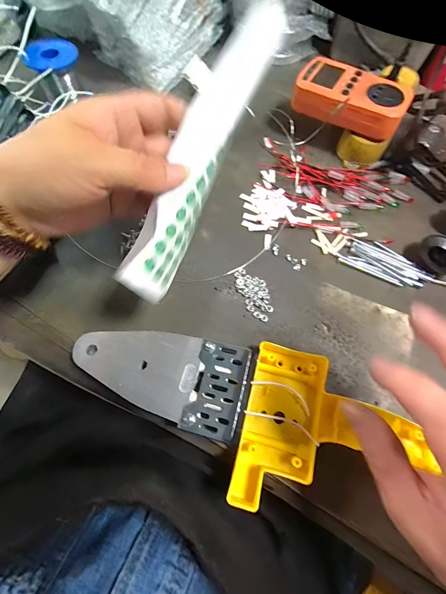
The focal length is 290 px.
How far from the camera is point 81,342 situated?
269 millimetres

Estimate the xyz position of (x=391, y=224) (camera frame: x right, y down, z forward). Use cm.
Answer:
(20.2, -8.7, 35.3)

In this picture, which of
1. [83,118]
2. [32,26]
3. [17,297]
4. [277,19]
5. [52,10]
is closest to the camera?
[83,118]

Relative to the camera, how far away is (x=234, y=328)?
11.61 inches

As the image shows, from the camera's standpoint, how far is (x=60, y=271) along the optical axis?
31.2 cm

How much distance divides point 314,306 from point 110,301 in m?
0.21

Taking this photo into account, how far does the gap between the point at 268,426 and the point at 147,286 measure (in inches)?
6.40

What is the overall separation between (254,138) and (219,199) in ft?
0.40

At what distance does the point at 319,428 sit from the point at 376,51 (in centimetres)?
56.0

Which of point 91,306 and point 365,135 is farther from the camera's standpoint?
point 365,135

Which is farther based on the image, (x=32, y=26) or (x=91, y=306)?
(x=32, y=26)

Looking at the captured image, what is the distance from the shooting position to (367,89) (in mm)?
340

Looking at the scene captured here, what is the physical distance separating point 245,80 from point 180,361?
22.0 cm

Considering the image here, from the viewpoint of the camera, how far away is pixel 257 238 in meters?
0.34

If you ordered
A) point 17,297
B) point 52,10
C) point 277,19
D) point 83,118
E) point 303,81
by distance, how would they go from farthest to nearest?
point 52,10
point 303,81
point 17,297
point 277,19
point 83,118

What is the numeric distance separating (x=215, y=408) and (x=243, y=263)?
15.6 centimetres

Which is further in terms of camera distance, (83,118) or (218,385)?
(218,385)

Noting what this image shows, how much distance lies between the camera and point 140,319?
0.970ft

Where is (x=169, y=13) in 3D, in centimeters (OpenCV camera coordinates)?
(-6.9, -36.4, 37.2)

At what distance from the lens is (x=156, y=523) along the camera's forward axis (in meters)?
0.18

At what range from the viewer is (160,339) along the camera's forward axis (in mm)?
265

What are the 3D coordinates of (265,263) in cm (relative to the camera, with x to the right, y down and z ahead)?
(4.6, -3.7, 32.4)

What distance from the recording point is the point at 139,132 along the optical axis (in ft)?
0.61
